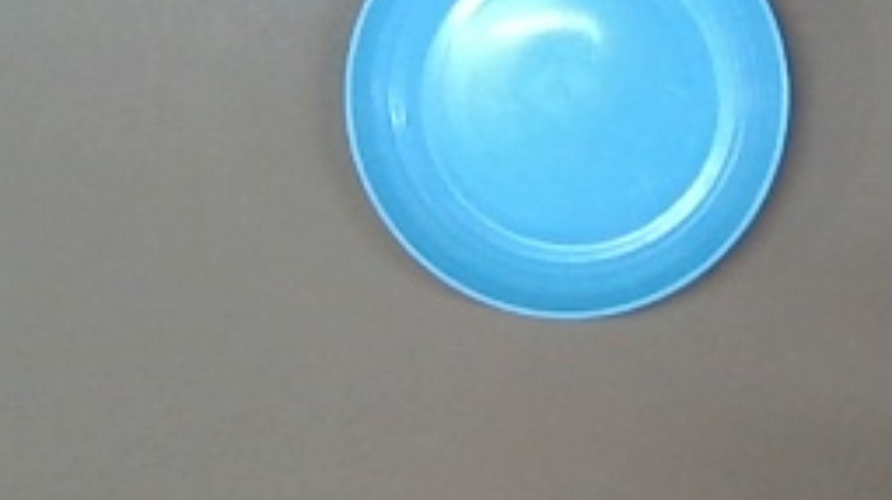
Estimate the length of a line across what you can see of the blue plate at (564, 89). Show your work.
Actual span ≈ 19.8 cm
Edge pixels: (348, 96), (788, 96)
Span in the image = 788 - 348 = 440 px
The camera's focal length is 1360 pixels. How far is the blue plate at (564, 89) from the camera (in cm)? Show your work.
Depth = focal length * actual span / span in the image = 1360 * 19.8 / 440 = 61.2 cm
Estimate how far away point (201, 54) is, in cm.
62.8
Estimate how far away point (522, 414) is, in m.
0.646
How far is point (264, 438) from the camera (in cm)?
64.7
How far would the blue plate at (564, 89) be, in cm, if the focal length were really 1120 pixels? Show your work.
Depth = focal length * actual span / span in the image = 1120 * 19.8 / 440 = 50.4 cm
